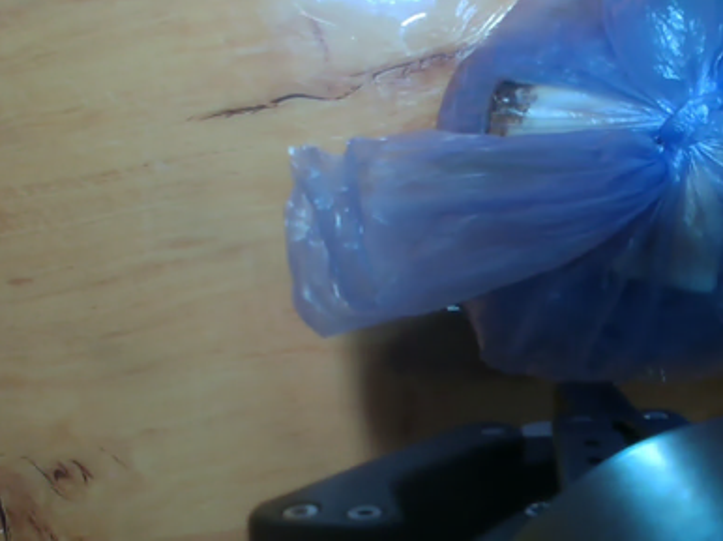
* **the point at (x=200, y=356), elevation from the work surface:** 0.0 centimeters
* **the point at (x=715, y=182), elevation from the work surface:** 10.8 centimeters
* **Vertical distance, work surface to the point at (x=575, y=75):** 8.6 centimeters
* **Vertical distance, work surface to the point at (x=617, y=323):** 9.1 centimeters
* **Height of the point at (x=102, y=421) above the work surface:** 0.0 centimeters
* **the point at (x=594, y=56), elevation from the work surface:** 8.4 centimeters
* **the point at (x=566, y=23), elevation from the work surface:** 6.5 centimeters
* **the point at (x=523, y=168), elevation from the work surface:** 17.2 centimeters
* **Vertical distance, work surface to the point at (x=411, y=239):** 20.6 centimeters
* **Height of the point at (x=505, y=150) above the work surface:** 17.2 centimeters
